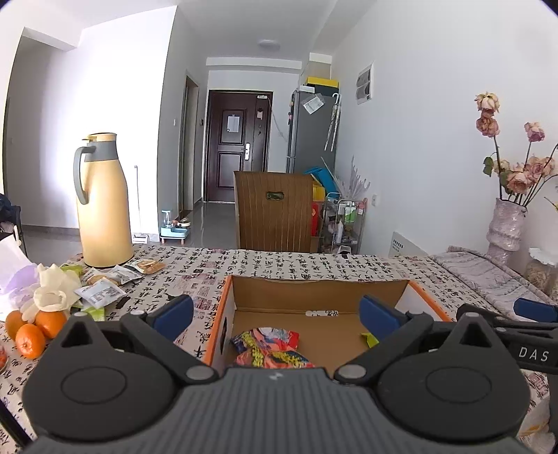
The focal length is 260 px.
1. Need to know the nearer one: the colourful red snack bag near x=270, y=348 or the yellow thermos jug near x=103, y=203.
the colourful red snack bag
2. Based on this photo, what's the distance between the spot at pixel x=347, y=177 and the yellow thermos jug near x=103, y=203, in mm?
about 2385 mm
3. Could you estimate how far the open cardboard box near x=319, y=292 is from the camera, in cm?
about 42 cm
